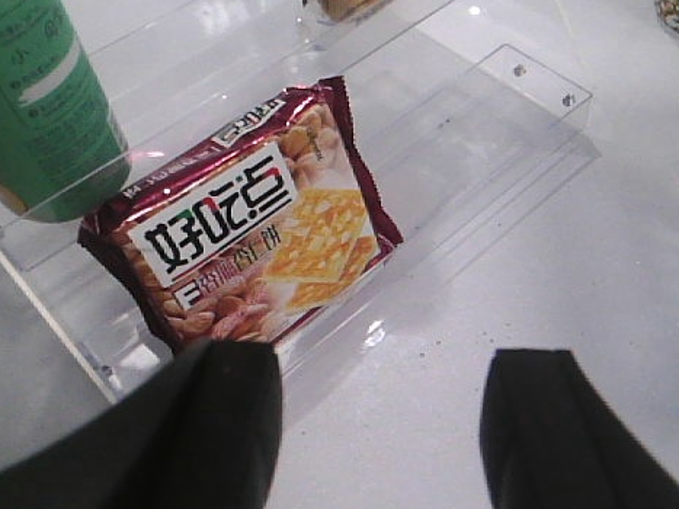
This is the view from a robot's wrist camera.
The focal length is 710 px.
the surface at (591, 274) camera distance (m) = 0.43
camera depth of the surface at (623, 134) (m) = 0.49
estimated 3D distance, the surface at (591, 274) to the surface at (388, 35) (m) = 0.19
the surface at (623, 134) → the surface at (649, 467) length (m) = 0.45
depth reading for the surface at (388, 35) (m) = 0.42
